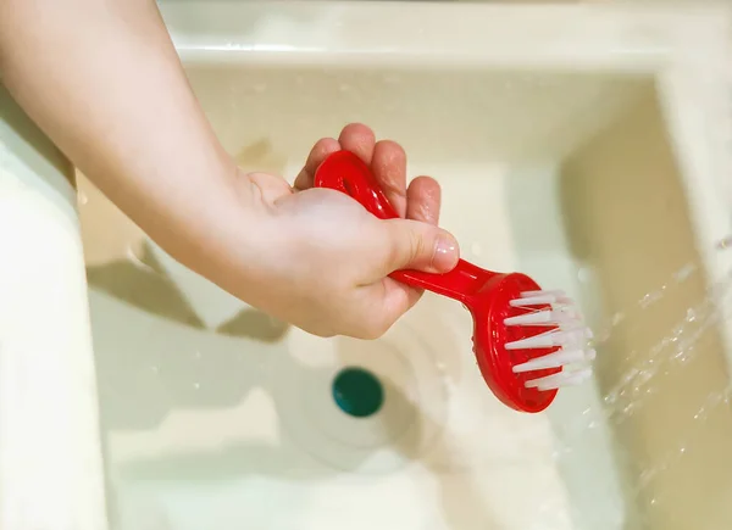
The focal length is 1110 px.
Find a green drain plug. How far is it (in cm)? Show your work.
Position in the image: (358, 392)
Opposite edges: (337, 375), (378, 408)
Span in pixels = √((378 - 337)² + (408 - 375)²) = 53 px
Real span ≈ 3.2 cm
Distance from the camera = focal length × real span / span in pixels = 1110 × 3.2 / 53 = 67.0 cm
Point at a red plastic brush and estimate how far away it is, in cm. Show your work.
Position in the image: (498, 310)
Opposite edges: (327, 159), (578, 383)
Span in pixels = √((578 - 327)² + (383 - 159)²) = 336 px
Real span ≈ 17.3 cm
Distance from the camera = focal length × real span / span in pixels = 1110 × 17.3 / 336 = 57.2 cm
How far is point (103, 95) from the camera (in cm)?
47.9
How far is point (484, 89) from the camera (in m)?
0.648
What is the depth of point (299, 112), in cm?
64.9
